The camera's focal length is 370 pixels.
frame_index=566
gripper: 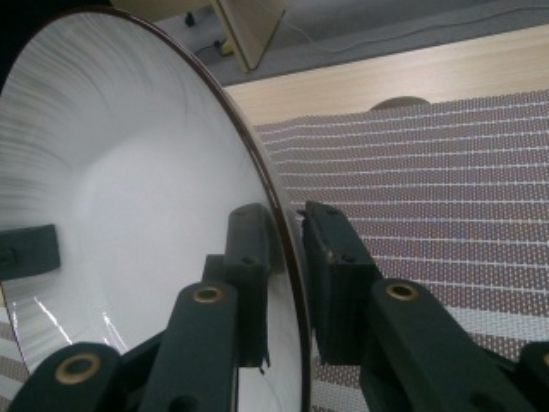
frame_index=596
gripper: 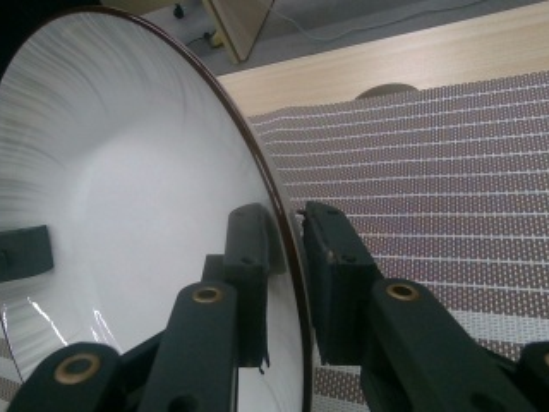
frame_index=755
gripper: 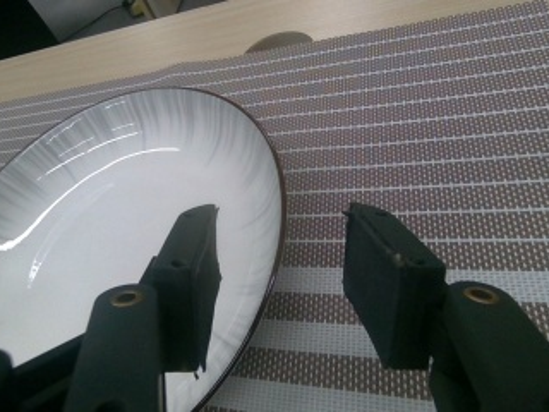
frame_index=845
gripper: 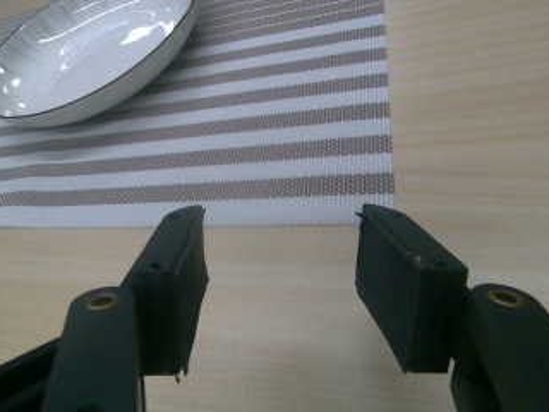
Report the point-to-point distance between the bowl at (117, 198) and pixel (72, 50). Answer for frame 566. about 6.9 centimeters
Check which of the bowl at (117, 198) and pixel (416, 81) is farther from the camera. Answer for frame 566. pixel (416, 81)
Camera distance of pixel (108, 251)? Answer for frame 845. about 18.4 centimeters
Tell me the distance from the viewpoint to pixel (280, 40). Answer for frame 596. about 160.1 centimeters
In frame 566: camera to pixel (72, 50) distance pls about 14.8 centimeters
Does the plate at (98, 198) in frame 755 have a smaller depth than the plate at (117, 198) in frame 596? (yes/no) no
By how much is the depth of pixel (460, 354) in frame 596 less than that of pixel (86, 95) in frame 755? 22.7 centimeters
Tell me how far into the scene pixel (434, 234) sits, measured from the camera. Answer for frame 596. about 19.5 centimeters
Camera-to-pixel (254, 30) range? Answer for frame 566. about 162.3 centimeters
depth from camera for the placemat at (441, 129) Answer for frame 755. about 18.1 centimeters
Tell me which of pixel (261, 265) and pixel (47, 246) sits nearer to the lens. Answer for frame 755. pixel (261, 265)
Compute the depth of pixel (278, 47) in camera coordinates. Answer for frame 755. about 24.9 centimeters
